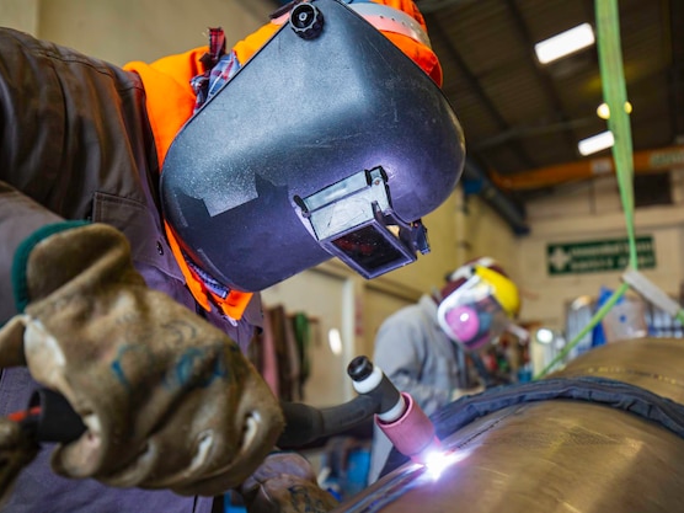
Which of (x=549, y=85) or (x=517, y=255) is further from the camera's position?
(x=517, y=255)

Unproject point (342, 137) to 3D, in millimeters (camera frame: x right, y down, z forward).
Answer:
(1, -177, 955)

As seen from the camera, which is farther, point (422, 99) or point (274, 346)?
point (274, 346)

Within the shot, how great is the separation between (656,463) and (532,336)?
512 centimetres

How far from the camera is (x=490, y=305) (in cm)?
344

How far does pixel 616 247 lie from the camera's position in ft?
40.2

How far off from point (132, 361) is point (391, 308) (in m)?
7.37

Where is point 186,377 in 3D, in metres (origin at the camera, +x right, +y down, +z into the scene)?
(-0.13, 0.10, 0.56)

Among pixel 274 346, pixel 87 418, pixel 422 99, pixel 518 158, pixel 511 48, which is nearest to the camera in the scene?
pixel 87 418

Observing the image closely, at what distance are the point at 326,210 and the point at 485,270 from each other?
2.79m

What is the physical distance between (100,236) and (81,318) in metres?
0.08

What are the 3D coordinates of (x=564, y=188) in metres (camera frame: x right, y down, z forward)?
(4.46, -1.36, 12.88)

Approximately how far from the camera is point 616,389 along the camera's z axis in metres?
1.33

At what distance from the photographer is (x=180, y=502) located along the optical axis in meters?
1.05

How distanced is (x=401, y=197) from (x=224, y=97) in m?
0.33

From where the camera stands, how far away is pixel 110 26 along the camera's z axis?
353 cm

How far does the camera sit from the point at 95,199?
0.91 meters

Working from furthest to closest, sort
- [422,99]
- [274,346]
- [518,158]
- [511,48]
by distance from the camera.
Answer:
[518,158]
[511,48]
[274,346]
[422,99]

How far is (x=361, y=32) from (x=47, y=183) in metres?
0.48

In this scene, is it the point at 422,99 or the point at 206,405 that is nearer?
the point at 206,405

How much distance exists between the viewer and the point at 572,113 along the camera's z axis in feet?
31.3

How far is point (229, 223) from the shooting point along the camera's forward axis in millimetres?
1080

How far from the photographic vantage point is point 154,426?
557mm
